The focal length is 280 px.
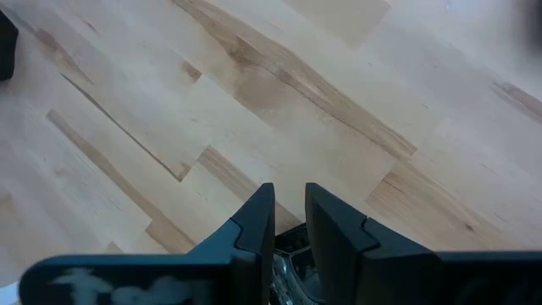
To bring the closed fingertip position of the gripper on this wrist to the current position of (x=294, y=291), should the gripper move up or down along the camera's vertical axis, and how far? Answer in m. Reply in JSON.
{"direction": "down", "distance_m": 0.085}

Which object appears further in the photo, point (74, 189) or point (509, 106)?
point (74, 189)

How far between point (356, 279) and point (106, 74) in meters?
0.284

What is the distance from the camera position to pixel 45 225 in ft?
0.891

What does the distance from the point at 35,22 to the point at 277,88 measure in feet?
0.865

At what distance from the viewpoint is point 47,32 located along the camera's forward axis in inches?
10.86

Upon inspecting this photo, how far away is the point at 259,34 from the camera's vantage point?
232mm

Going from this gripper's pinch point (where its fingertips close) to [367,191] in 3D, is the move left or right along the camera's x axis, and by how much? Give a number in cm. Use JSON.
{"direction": "right", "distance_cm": 6.4}

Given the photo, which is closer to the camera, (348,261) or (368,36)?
(348,261)

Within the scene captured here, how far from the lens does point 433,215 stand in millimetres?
202

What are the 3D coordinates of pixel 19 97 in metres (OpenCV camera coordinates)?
(-0.259, -0.054, 0.281)

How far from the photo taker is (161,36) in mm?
250

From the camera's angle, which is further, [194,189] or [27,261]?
[27,261]

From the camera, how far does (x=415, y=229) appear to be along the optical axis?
204mm

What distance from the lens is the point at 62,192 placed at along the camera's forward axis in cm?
26.9

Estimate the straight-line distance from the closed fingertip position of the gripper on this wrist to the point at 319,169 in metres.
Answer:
0.114

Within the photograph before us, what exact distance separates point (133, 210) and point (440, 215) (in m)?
0.256

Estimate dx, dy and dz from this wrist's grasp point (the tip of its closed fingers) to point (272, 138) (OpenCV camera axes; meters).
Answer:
(-0.009, -0.028, 0.119)

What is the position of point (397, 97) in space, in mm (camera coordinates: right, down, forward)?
(97, -41, 209)

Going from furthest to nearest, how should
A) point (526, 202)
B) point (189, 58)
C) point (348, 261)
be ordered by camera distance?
point (189, 58), point (526, 202), point (348, 261)

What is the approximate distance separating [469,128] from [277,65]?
0.152m

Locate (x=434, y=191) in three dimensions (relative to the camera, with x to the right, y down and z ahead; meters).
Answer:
(0.121, 0.030, 0.202)

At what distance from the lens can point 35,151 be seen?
0.276m

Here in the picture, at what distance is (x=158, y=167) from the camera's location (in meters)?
0.248

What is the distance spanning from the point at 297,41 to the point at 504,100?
15.7cm

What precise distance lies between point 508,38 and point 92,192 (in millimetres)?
366

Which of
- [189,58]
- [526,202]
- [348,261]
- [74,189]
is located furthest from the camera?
[74,189]
